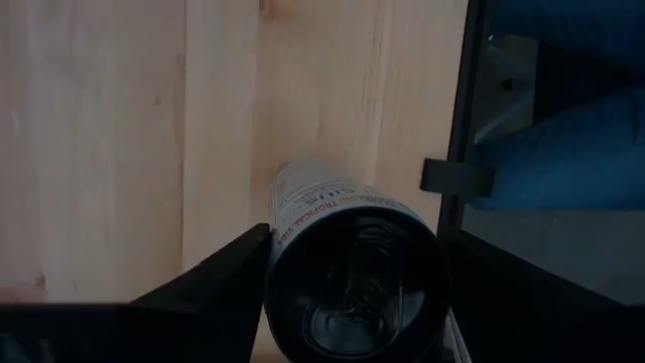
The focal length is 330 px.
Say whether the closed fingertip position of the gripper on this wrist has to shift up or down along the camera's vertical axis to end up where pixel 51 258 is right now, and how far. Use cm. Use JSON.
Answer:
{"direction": "down", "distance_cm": 3.3}

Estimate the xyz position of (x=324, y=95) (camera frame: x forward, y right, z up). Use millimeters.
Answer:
(234, 0, 64)

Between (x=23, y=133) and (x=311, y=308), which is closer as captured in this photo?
(x=311, y=308)

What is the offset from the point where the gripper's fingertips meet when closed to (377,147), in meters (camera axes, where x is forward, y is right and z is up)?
(0.137, 0.030, 0.047)

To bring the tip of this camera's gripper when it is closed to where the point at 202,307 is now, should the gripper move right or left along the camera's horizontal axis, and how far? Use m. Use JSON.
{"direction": "left", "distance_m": 0.032}

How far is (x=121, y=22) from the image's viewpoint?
207 millimetres

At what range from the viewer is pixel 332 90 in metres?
0.23

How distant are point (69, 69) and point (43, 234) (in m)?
0.11

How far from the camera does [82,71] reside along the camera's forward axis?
0.683ft

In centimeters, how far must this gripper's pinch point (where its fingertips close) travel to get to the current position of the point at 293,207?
2.3

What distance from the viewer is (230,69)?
0.726 ft

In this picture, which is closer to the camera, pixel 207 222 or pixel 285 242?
pixel 285 242

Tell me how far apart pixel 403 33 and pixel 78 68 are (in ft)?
0.72

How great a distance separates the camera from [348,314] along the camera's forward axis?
9.6 centimetres

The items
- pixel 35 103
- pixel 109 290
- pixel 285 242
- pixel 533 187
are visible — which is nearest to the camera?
pixel 285 242

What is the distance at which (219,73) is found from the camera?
0.22 m

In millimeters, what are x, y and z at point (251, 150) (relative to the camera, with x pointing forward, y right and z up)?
(233, -52, 24)

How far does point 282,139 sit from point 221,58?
68 mm

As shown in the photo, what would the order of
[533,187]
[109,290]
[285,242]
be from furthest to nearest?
[533,187]
[109,290]
[285,242]

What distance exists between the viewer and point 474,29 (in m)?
0.24

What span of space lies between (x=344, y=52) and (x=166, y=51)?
4.70 inches

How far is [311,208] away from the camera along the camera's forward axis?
3.82 inches

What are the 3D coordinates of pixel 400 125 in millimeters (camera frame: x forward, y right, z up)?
(246, 57, 45)

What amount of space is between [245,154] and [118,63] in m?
0.10

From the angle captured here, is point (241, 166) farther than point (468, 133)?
No

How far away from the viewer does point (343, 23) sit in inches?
8.92
